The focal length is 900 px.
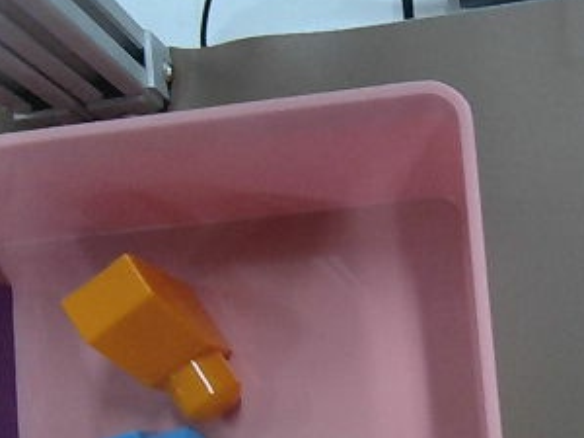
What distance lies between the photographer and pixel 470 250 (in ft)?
0.91

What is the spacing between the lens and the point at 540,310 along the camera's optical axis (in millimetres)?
361

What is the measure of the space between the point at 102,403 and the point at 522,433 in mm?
182

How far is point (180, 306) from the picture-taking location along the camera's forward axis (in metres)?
0.36

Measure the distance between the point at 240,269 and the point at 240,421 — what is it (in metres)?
0.07

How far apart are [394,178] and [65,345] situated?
0.543ft

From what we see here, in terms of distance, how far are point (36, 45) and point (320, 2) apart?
221 mm

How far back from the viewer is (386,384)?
1.215 ft

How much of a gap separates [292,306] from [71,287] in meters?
0.10

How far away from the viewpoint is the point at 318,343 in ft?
1.25

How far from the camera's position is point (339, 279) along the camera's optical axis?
386 millimetres

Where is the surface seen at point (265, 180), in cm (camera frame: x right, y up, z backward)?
(-1.0, 1.5, -36.1)

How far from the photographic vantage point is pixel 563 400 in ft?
1.15

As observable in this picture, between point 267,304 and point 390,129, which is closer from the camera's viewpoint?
point 390,129

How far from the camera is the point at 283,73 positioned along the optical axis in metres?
0.41

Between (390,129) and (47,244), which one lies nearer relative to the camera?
(390,129)

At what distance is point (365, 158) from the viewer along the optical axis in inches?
13.51

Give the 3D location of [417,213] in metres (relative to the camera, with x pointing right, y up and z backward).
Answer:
(0.053, 0.003, -0.384)

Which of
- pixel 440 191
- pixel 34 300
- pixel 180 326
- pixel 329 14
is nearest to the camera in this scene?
pixel 180 326

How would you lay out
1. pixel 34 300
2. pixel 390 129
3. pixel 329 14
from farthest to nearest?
pixel 329 14 > pixel 34 300 > pixel 390 129

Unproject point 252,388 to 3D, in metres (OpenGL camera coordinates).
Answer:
(-0.017, -0.072, -0.385)

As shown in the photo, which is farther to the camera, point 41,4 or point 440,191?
point 440,191

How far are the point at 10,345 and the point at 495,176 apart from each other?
0.733 feet
